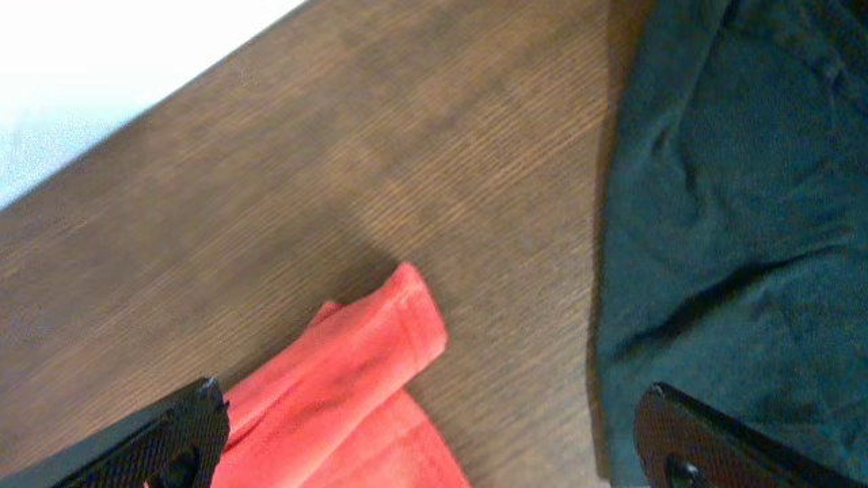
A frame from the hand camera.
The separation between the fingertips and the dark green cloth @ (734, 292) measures 0.167m.
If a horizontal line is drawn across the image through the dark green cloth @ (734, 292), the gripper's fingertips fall below it.
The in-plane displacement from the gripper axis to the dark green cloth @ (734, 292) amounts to 0.134m to the right and 0.029m down.
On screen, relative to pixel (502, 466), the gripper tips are higher.
